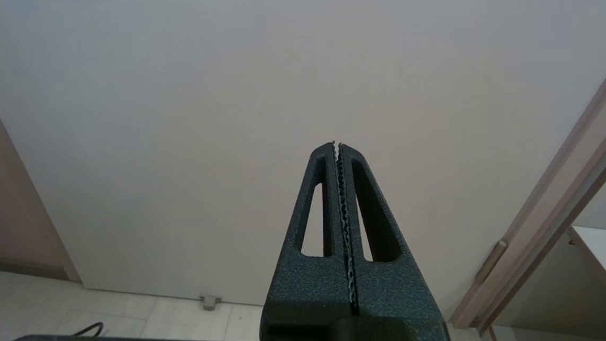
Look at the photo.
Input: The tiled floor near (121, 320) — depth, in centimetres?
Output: 79.8
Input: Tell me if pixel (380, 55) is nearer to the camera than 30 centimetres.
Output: no
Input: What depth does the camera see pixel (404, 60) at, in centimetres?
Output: 45.8
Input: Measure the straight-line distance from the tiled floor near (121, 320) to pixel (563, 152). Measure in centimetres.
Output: 95.4
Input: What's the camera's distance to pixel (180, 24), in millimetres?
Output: 455
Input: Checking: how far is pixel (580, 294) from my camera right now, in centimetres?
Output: 68.6
